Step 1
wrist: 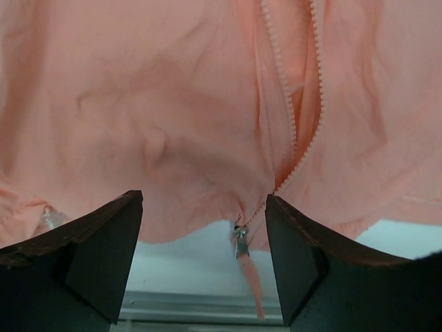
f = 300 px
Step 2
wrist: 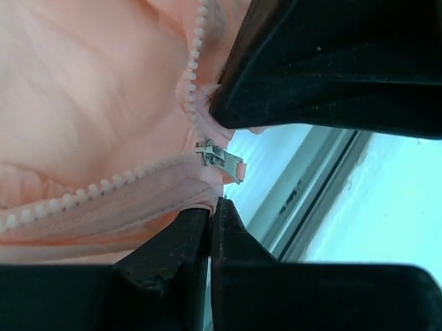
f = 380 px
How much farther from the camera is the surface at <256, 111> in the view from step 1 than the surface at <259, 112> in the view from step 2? 5.2cm
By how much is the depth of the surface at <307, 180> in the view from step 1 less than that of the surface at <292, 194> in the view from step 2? 4.9cm
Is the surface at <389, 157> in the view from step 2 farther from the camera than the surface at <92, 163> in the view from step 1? yes
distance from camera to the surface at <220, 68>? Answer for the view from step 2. approx. 14.5cm
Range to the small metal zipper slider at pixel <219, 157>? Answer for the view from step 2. approx. 14.0cm
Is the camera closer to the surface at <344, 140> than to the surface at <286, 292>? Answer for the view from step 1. no
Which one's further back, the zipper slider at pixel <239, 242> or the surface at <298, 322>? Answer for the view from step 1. the zipper slider at pixel <239, 242>
